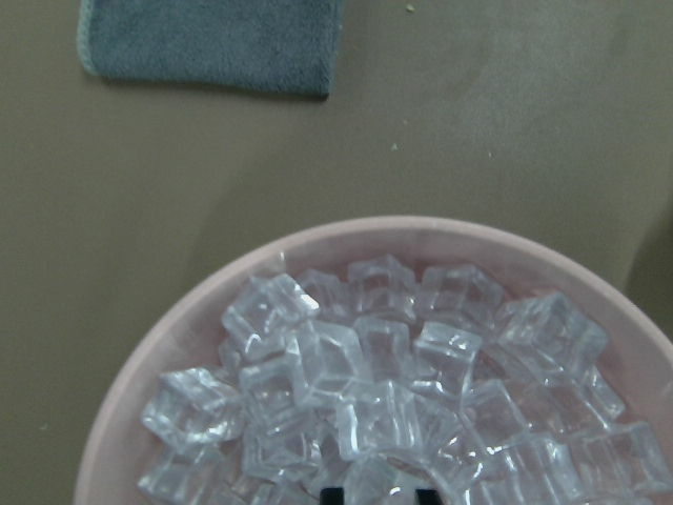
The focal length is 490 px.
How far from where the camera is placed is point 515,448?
18.1 centimetres

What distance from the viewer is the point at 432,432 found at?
18.0 cm

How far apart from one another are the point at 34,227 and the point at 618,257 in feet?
0.967

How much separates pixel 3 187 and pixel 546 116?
278 mm

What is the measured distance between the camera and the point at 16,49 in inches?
9.83

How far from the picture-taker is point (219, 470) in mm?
179

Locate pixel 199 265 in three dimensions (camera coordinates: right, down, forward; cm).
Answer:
(-7.0, 0.7, 24.6)

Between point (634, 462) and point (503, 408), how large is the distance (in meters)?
0.045

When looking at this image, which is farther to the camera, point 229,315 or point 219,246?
point 219,246

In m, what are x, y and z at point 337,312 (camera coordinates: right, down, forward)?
(0.000, 0.023, 0.181)

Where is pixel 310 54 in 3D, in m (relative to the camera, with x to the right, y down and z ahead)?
(-0.013, -0.094, 0.232)

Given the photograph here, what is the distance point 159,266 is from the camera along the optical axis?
0.247 metres

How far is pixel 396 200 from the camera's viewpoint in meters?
0.242

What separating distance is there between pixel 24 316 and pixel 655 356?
27.7 centimetres

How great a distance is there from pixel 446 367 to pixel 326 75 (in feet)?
0.477

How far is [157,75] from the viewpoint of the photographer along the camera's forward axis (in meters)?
0.238

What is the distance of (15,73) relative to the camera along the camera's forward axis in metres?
0.250

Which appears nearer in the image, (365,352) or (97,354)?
(365,352)

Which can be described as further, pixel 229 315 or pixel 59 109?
pixel 59 109

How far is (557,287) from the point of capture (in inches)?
6.03

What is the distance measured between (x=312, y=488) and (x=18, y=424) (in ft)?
0.562
